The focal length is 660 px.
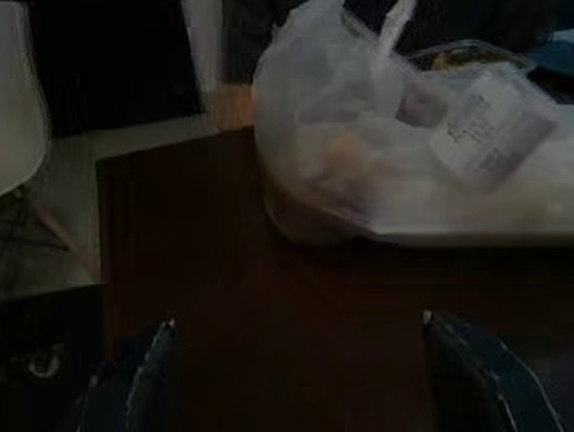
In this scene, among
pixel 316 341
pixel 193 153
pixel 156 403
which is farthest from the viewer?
pixel 193 153

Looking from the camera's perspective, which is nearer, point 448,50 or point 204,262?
point 204,262

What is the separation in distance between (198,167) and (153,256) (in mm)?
138

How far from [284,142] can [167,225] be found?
0.400ft

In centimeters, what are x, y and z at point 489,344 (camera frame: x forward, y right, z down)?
(9.2, 2.8, 1.8)

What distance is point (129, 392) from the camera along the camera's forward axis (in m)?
0.082

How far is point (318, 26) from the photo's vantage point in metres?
0.473

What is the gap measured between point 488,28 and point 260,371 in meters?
0.718

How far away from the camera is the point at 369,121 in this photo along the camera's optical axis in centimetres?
43.1

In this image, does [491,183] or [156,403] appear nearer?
[156,403]

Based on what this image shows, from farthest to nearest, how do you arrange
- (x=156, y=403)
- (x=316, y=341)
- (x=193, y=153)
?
(x=193, y=153), (x=316, y=341), (x=156, y=403)

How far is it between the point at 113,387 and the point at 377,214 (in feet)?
1.133

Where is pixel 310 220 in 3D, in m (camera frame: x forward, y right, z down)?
(0.443, 0.015, 0.004)

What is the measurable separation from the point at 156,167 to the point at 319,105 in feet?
0.702

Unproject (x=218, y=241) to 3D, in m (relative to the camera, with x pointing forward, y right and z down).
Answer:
(0.472, -0.049, 0.019)

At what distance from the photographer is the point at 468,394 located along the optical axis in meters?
0.088

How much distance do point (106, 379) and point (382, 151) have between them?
0.343 meters

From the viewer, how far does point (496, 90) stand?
0.400 meters

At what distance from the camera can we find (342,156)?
0.414 meters

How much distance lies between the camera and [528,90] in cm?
40.3

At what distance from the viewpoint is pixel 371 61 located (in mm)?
475

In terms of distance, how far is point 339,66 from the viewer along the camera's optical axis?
0.460 metres

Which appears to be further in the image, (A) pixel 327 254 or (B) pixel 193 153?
(B) pixel 193 153
